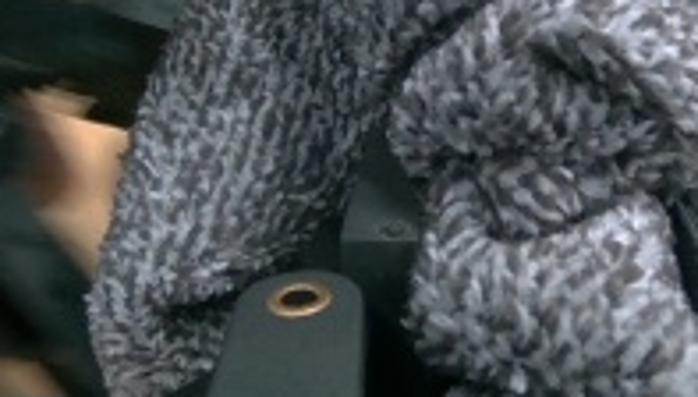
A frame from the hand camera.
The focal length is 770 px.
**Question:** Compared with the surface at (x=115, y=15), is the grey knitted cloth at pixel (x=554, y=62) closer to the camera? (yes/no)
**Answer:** yes

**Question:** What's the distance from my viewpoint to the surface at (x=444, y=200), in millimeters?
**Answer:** About 81 mm from the camera.

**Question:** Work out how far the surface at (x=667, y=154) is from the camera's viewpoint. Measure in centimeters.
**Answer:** Close to 7.4 cm.

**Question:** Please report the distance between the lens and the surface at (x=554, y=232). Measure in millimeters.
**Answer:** Roughly 75 mm.

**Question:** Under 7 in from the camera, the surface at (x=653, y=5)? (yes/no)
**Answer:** yes

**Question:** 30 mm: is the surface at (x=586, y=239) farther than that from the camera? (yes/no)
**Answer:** yes

